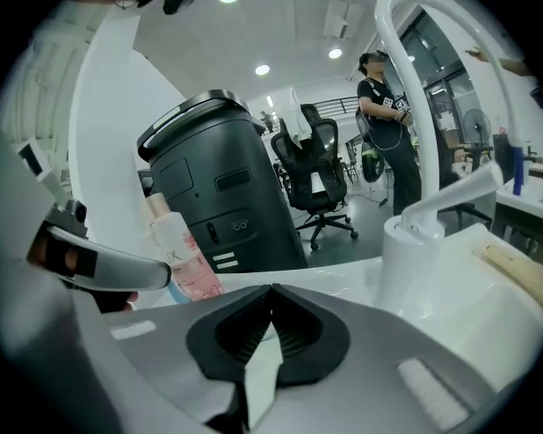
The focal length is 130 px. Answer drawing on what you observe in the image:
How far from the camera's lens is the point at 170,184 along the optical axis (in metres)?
0.437

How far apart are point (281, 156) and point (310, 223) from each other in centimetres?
73.9

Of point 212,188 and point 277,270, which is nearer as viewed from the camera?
point 212,188

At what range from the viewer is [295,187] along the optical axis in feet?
3.595

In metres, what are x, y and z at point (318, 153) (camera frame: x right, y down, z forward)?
(0.349, -0.474, 0.903)

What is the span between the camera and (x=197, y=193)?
0.439 m

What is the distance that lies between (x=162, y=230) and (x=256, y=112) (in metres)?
6.491

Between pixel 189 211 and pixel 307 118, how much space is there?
0.939 m

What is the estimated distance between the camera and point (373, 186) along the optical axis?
2380mm

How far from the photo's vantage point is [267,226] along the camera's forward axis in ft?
1.571

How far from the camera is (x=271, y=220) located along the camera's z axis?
1.580 feet

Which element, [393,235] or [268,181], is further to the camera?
[268,181]

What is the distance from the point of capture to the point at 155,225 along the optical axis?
14.4cm

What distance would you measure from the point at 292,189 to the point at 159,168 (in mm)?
948

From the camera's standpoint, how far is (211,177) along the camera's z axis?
1.397ft

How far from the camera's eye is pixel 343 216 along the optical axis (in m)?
1.394

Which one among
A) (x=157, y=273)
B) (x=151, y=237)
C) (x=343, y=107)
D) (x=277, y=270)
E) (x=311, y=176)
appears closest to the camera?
(x=157, y=273)

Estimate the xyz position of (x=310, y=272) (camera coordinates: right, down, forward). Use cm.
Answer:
(6.3, 9.0, 19.9)

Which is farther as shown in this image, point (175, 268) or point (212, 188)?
point (212, 188)

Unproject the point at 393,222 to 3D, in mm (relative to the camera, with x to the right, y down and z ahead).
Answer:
(114, 5, 99)

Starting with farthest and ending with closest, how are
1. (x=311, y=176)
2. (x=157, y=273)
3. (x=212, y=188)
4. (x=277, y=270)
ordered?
(x=311, y=176) → (x=277, y=270) → (x=212, y=188) → (x=157, y=273)

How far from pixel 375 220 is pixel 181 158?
1684 mm

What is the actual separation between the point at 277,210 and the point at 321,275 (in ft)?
1.078
